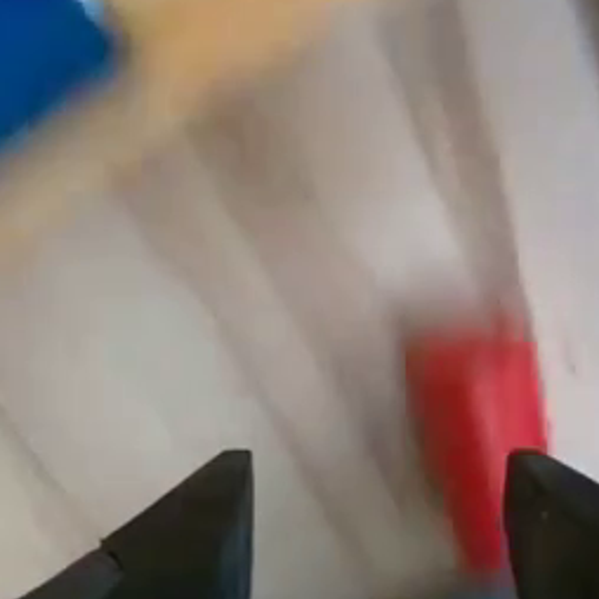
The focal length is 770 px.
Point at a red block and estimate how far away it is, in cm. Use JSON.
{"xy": [475, 435], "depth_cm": 20.1}
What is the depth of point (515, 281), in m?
0.194
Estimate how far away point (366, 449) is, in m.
0.213
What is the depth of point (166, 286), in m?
0.187
